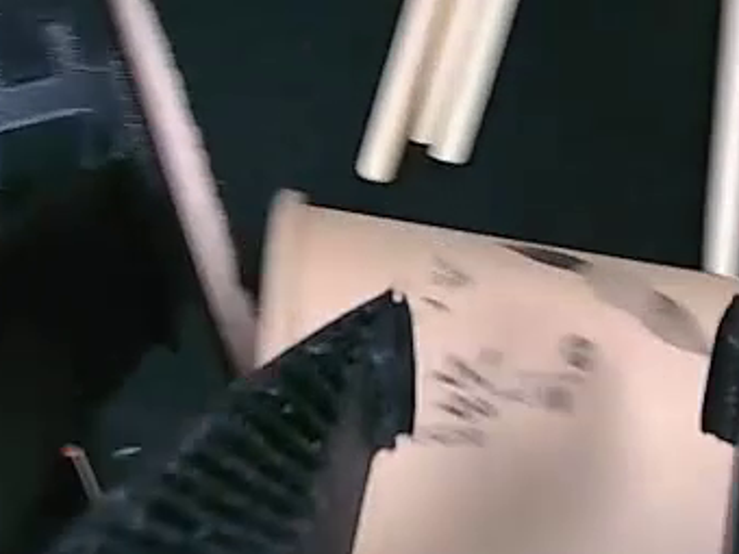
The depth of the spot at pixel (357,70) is 198 mm.
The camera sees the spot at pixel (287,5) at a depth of 194 mm.
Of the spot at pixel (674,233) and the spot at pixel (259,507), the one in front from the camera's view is the spot at pixel (259,507).
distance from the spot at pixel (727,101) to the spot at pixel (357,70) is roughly 75 mm
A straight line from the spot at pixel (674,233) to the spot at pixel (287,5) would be 92 mm long.
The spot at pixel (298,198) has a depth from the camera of 210 mm.
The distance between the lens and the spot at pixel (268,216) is 212 mm.
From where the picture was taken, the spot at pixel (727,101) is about 189 mm away.
